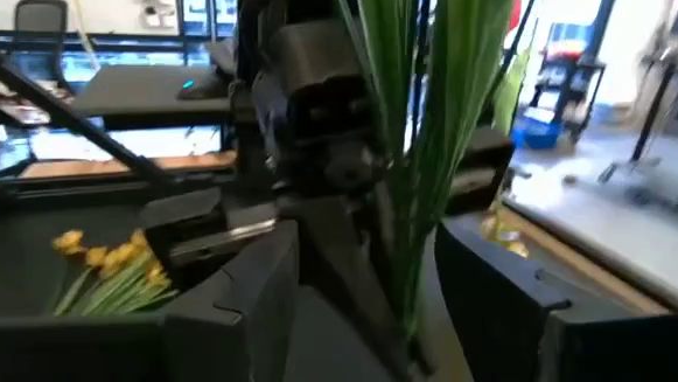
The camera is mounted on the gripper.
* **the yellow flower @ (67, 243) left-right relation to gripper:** Left
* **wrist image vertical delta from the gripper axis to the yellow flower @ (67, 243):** Down 167 millimetres
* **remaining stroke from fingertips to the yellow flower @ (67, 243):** 268 millimetres
